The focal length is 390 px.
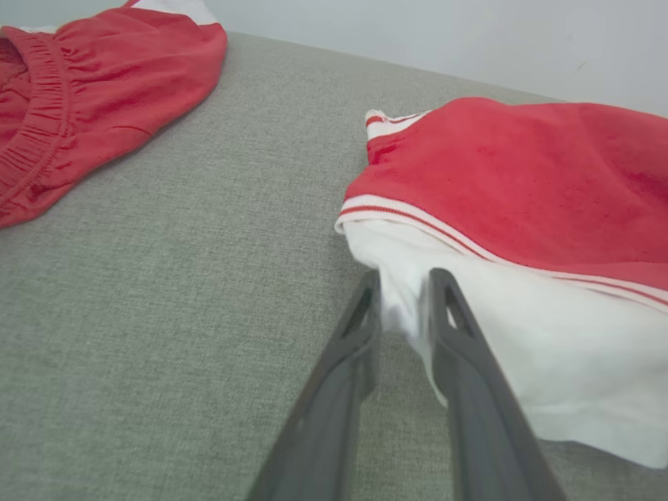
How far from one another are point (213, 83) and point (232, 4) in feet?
1.10

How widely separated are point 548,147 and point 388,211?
0.378ft

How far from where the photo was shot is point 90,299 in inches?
6.78

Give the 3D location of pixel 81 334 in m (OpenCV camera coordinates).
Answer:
(-0.098, 0.033, 0.163)

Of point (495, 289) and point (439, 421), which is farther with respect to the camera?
point (439, 421)

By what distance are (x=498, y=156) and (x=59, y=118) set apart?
23.3cm

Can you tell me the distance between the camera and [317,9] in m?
0.53

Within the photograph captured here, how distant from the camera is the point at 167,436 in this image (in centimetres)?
14.1

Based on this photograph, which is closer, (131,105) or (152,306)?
(152,306)

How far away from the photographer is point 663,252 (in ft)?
0.60

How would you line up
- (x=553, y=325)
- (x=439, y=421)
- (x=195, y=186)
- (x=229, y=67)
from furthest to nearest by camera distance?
(x=229, y=67) → (x=195, y=186) → (x=439, y=421) → (x=553, y=325)

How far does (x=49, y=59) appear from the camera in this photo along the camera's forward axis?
24.6 centimetres

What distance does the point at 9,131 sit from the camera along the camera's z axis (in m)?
0.22

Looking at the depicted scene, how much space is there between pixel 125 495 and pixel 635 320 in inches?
7.27

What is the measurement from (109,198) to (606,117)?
0.889ft

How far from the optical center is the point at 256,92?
298 millimetres

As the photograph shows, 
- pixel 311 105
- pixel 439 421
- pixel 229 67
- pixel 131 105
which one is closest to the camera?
pixel 439 421

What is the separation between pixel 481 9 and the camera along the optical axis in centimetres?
49.0

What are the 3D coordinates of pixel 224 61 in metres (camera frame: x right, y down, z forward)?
(-0.088, -0.155, 0.339)

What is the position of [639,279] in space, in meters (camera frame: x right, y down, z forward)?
(0.129, 0.012, 0.141)

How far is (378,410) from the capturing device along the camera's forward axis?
0.474 ft

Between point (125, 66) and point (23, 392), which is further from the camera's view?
point (125, 66)

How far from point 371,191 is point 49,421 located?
5.72 inches
